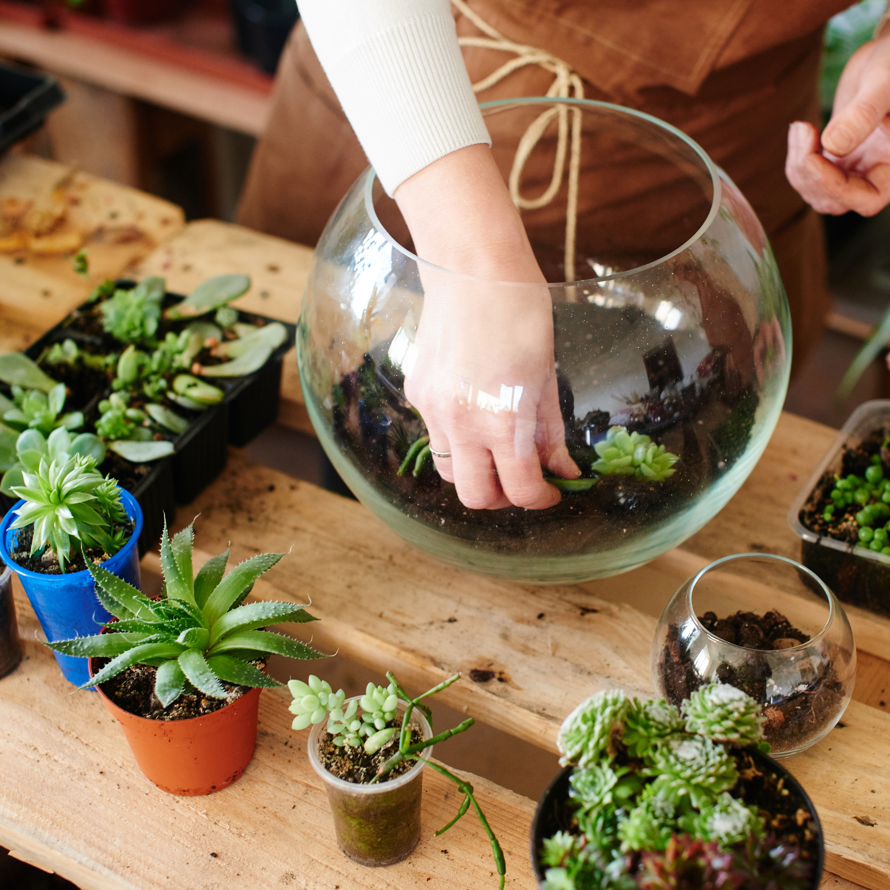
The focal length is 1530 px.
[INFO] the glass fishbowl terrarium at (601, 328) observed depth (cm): 74.6
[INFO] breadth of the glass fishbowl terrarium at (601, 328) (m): 0.250
